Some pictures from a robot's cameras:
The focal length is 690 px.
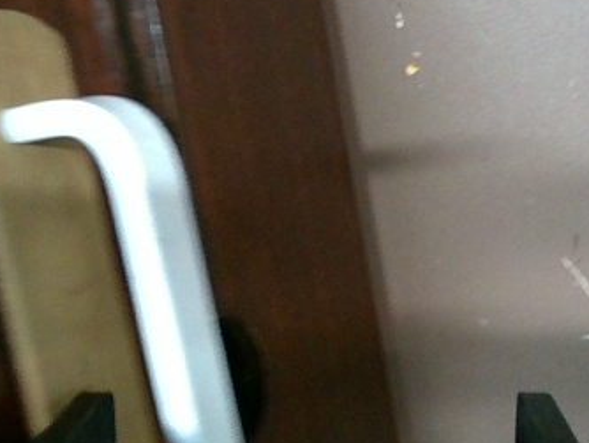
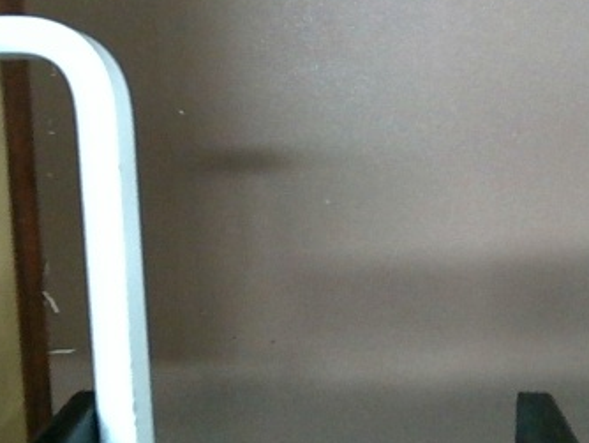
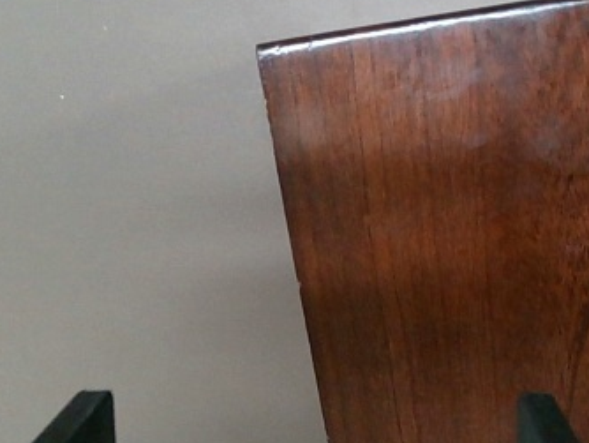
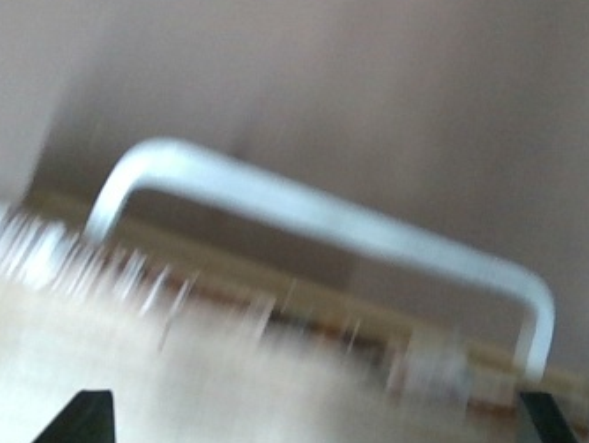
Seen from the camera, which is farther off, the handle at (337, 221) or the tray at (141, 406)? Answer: handle
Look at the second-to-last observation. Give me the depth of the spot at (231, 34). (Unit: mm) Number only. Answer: 504
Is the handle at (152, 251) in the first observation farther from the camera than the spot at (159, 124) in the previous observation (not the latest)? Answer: no
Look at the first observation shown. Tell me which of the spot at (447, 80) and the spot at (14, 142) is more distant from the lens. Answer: spot at (447, 80)
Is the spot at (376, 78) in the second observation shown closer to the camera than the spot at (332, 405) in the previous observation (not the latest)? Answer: yes
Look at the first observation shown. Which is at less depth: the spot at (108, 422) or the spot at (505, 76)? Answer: spot at (108, 422)
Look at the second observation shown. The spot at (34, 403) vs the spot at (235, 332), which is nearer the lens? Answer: spot at (34, 403)
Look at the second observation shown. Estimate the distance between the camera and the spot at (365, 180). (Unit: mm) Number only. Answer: 272
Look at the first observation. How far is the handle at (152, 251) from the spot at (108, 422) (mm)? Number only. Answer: 47
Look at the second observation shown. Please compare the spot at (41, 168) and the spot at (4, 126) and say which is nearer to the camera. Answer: spot at (4, 126)
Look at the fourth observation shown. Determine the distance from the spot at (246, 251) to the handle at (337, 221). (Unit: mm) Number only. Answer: 53
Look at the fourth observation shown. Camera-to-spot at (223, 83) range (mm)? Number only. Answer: 373
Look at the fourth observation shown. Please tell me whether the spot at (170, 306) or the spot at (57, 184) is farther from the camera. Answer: spot at (57, 184)
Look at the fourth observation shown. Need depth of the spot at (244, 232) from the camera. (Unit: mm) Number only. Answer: 383
